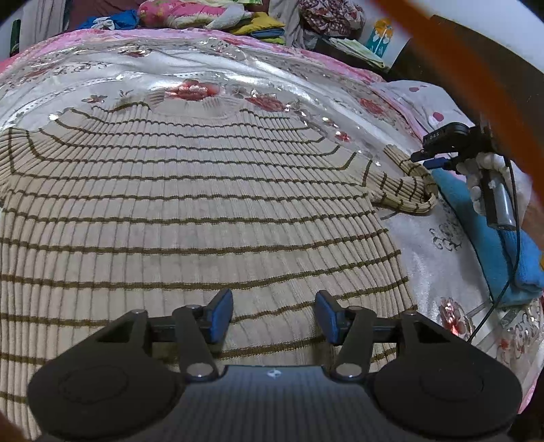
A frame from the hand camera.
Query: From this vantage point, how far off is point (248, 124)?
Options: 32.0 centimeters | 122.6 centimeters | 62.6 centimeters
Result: 32.0 centimeters
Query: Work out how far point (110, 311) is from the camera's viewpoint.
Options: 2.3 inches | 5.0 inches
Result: 5.0 inches
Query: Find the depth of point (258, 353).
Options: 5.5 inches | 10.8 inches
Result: 5.5 inches
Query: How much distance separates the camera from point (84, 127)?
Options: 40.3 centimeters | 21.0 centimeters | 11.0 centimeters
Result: 21.0 centimeters
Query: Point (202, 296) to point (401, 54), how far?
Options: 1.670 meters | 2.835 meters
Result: 1.670 meters
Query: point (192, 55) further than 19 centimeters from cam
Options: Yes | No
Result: Yes
